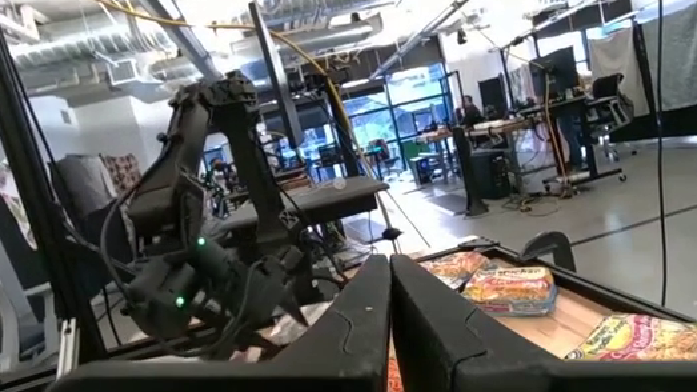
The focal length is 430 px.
**How far away from the viewer does the spot at (563, 244) sit? Round it.**
About 0.7 m.

**Checking: how far is the spot at (428, 76) from my camera right now? Round it.**
About 5.2 m.

**Estimate the depth separation of the spot at (693, 79) relative to the spot at (604, 304). Round it.**
About 3.5 m.

**Need to know the nearer one: the spot at (239, 2) or the spot at (484, 62).**
The spot at (239, 2).

**Give me the range from the camera to the spot at (397, 135). Round it.**
About 5.3 m.

